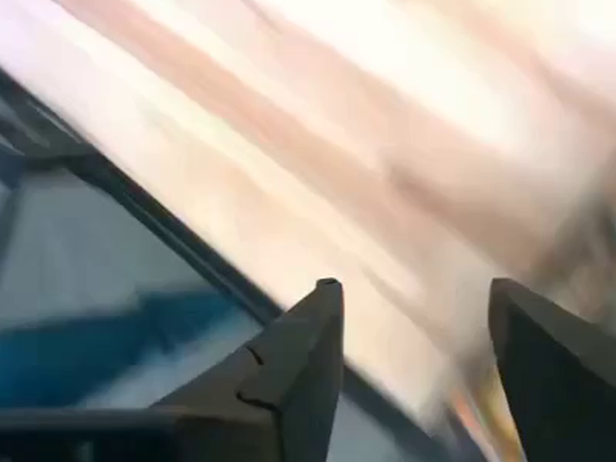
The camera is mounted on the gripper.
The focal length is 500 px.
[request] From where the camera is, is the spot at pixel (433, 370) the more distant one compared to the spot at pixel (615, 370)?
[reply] yes
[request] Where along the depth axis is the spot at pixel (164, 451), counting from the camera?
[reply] Somewhere near 1.5 inches.
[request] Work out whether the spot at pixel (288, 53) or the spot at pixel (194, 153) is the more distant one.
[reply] The spot at pixel (194, 153) is the farther one.
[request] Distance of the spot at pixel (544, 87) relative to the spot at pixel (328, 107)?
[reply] 4.1 inches or so.
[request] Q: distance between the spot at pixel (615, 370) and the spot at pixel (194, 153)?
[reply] Roughly 10.8 inches.
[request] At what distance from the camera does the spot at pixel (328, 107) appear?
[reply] Approximately 10.1 inches.
